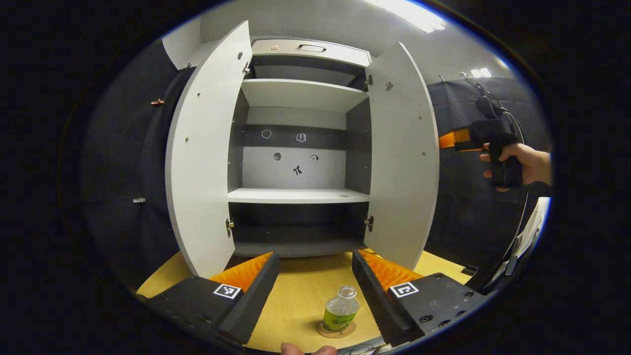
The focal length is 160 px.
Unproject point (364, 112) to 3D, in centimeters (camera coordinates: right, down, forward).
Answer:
(20.1, -31.5, 57.2)

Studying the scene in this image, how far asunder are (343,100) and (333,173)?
1.323 feet

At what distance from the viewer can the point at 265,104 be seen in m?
0.636

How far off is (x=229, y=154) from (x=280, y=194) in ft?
0.778

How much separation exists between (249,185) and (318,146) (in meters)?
0.385

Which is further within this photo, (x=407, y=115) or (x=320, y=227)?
(x=320, y=227)

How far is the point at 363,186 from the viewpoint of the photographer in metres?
0.599

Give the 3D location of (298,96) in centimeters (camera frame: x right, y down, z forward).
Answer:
(-6.8, -39.8, 57.7)

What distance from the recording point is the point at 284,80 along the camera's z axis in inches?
17.69

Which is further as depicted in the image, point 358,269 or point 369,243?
point 369,243

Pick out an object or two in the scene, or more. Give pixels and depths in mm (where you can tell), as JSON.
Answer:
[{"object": "round cork coaster", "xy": [349, 329]}, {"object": "tall grey flat-panel cabinet", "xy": [300, 148], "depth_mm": 727}, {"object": "pale wooden tabletop", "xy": [296, 301]}]

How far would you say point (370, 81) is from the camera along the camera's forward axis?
473 mm

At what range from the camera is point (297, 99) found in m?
0.600

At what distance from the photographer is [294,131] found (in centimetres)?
71.2

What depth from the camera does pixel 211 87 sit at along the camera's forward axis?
21.6 centimetres

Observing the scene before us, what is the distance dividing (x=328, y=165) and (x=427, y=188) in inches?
20.83

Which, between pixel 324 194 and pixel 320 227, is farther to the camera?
pixel 320 227

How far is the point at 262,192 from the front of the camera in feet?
1.903
